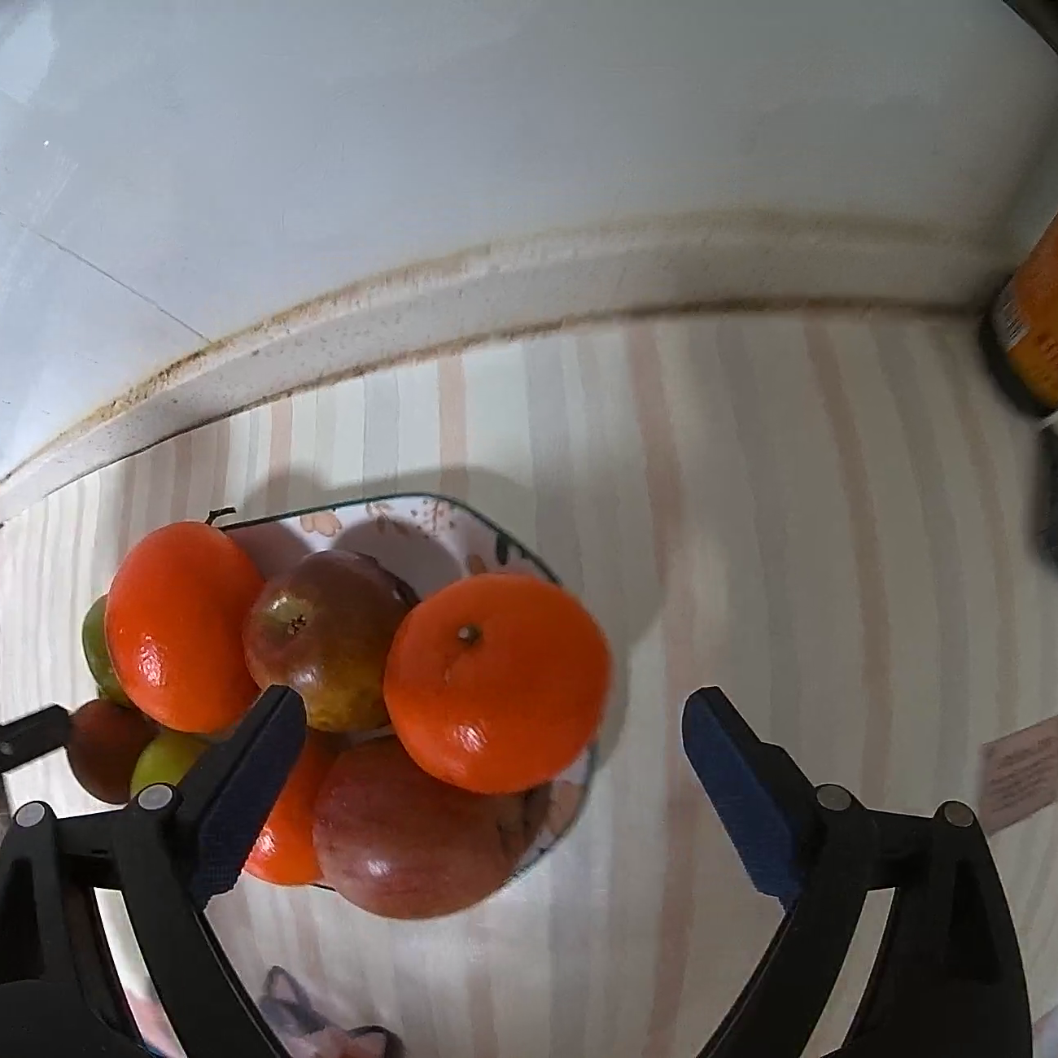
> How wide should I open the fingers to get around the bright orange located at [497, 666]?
5.9 centimetres
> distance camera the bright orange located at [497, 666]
11.8 centimetres
